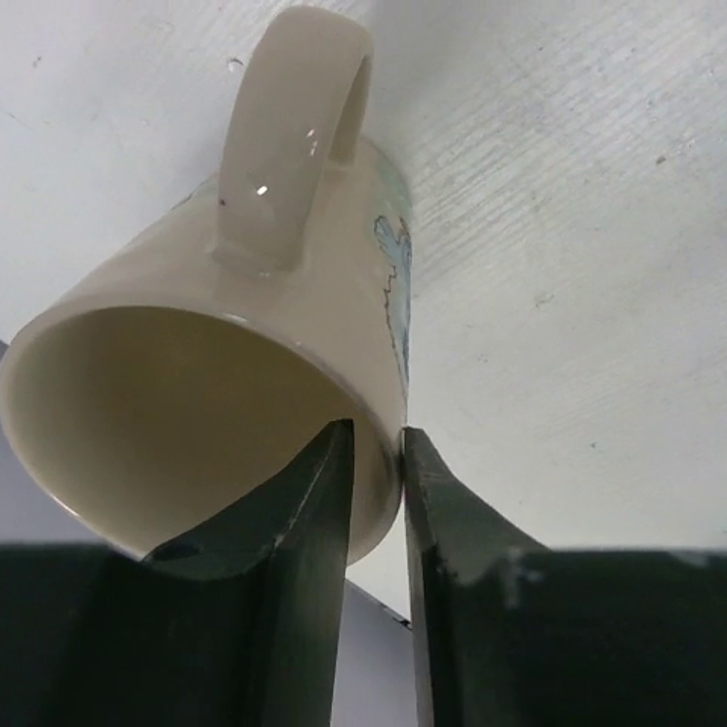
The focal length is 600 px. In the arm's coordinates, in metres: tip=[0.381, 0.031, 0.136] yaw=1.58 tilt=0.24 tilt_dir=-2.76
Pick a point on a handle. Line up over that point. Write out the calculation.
Handle: at (299, 109)
Where the gripper would land: (375, 438)
Offset right in the picture ≈ -0.012 m
Offset up in the picture ≈ 0.077 m
Picture right, in the arm's axes = (cos(yaw), sin(yaw)) = (cos(1.58), sin(1.58)) = (-0.009, 1.000)
Picture up, in the arm's axes = (-sin(yaw), cos(yaw)) = (-1.000, -0.009)
Move = offset right × picture right + offset up × picture up = -0.012 × (-0.009, 1.000) + 0.077 × (-1.000, -0.009) = (-0.077, -0.013) m
Target = tip + move = (0.381, 0.031) + (-0.077, -0.013) = (0.304, 0.018) m
Length of the move = √((-0.077)² + (-0.013)²) = 0.078 m
Lined up before moving (within 0.02 m)? 0.078 ≥ 0.02, so no
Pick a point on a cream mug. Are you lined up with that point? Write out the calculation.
Cream mug: at (244, 324)
Where the gripper would land: (375, 438)
Offset right in the picture ≈ -0.022 m
Offset up in the picture ≈ 0.043 m
Picture right, in the arm's axes = (cos(yaw), sin(yaw)) = (cos(1.58), sin(1.58)) = (-0.009, 1.000)
Picture up, in the arm's axes = (-sin(yaw), cos(yaw)) = (-1.000, -0.009)
Move = offset right × picture right + offset up × picture up = -0.022 × (-0.009, 1.000) + 0.043 × (-1.000, -0.009) = (-0.043, -0.022) m
Target = tip + move = (0.381, 0.031) + (-0.043, -0.022) = (0.338, 0.009) m
Length of the move = √((-0.043)² + (-0.022)²) = 0.048 m
Lined up (within 0.02 m)? 0.048 ≥ 0.02, so no
